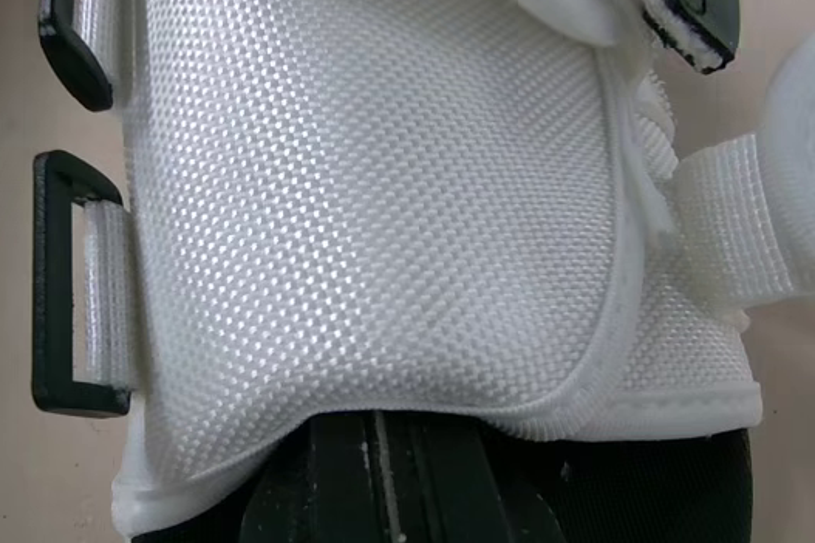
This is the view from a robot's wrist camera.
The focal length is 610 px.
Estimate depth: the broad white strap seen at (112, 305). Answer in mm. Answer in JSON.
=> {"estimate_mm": 78}
